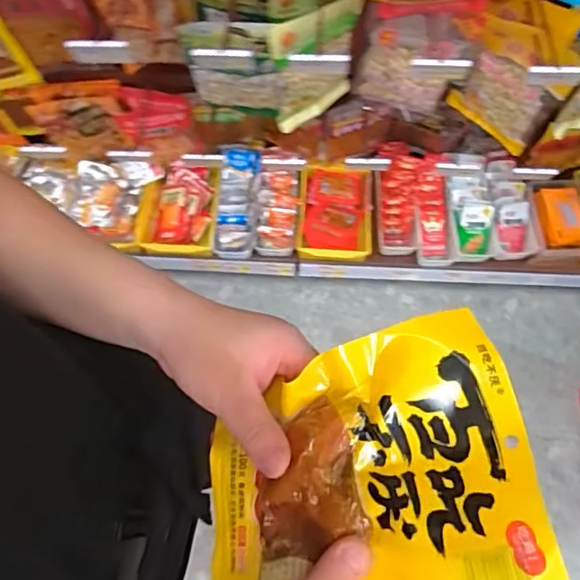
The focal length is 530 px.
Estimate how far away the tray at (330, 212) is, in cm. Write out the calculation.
Endpoints: (334, 164), (334, 261)
Real size: about 24.2 cm
Size in the image = 261 - 164 = 97 px
Distance = focal length * real size / size in the image = 530 * 24.2 / 97 = 132.2 cm
